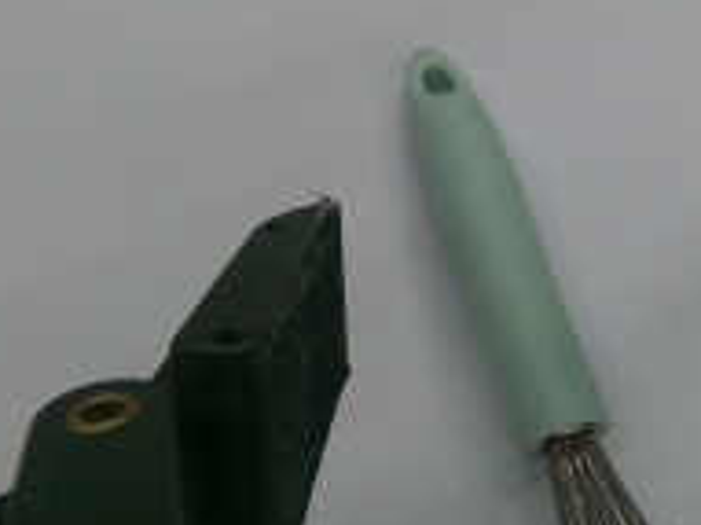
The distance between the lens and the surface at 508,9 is 10.3 in.
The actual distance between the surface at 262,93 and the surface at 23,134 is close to 2.9 in.
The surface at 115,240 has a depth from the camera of 9.5 in.
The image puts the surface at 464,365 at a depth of 8.4 in.
